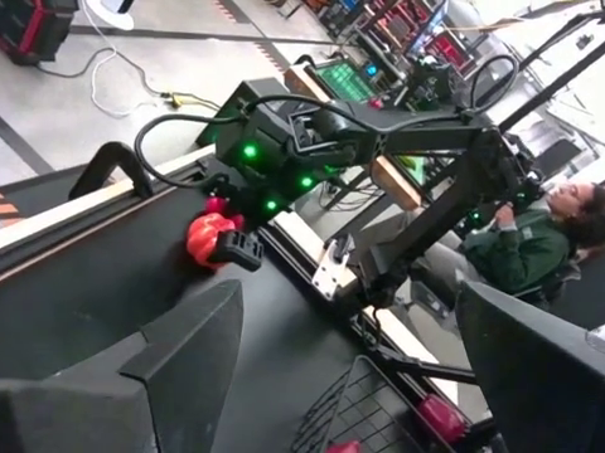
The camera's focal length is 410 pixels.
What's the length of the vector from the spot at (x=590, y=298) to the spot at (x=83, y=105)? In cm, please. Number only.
358.6
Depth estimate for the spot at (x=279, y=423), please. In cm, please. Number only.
52.6
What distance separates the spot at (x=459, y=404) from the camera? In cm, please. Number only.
85.4
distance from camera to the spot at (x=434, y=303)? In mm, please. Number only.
2241
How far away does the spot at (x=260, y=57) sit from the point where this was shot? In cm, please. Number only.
407.0
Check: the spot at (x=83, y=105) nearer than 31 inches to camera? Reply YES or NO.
NO
